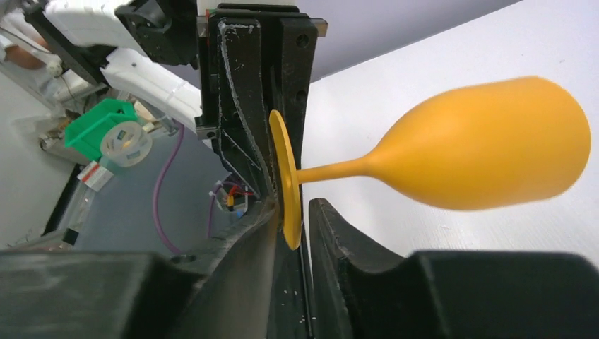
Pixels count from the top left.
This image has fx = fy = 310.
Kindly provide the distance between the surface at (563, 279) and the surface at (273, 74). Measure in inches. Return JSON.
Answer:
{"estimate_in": 6.8}
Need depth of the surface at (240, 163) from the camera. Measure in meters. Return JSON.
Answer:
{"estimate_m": 0.216}
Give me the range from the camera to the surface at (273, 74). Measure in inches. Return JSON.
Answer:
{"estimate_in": 7.3}
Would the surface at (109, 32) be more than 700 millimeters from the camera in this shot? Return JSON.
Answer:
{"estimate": false}
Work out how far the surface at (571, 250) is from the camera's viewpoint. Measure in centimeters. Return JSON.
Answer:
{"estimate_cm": 32.5}
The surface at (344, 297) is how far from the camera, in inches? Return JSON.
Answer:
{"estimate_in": 2.4}
